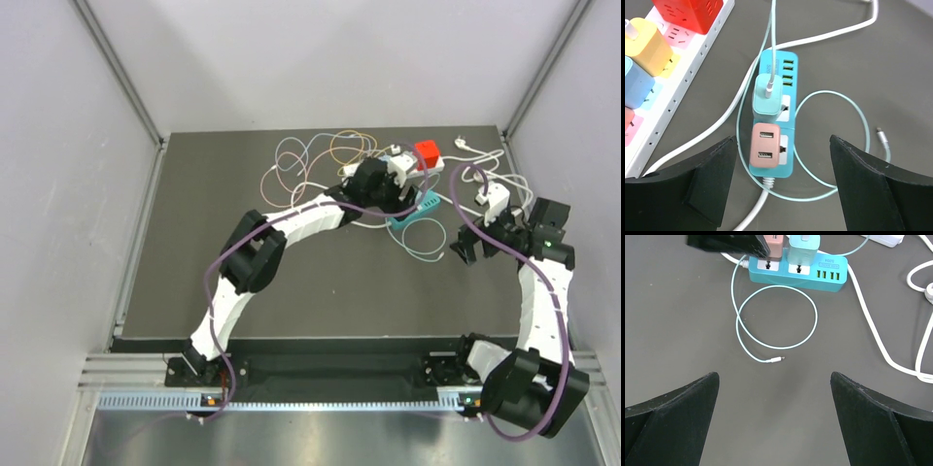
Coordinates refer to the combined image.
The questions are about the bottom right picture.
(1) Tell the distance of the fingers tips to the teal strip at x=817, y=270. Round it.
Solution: The teal strip at x=817, y=270 is 22 cm away.
